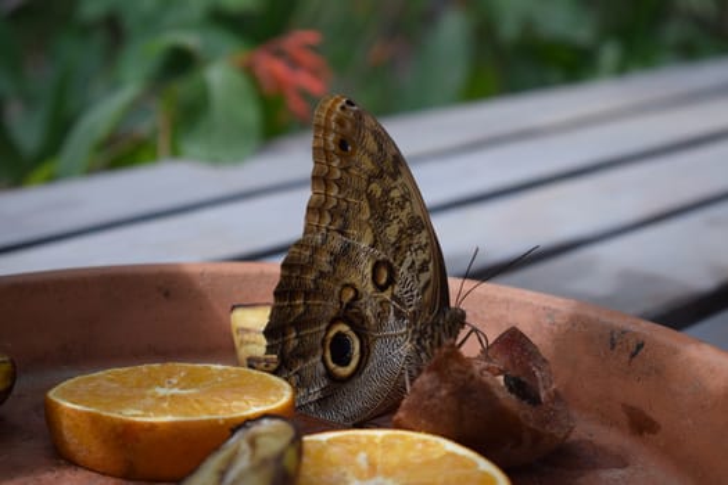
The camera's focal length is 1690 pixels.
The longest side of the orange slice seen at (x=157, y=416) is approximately 3 inches.
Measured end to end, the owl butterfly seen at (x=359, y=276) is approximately 4 inches.
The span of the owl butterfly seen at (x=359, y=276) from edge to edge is 2 inches.
